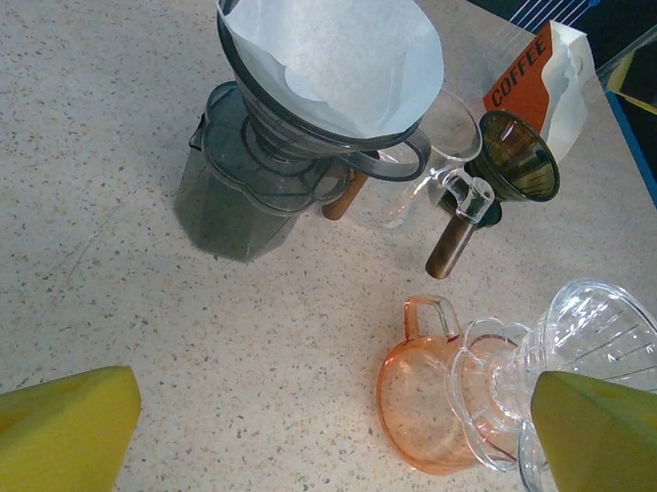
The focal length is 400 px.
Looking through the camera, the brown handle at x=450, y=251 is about 33 centimeters away.
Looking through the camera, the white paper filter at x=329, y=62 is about 20 centimeters away.
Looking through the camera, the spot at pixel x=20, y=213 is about 26 centimeters away.
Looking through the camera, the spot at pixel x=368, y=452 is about 29 centimeters away.
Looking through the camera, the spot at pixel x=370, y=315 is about 34 centimeters away.
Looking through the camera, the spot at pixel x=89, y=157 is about 29 centimeters away.
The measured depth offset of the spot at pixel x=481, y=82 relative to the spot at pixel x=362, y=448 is 29 centimeters.
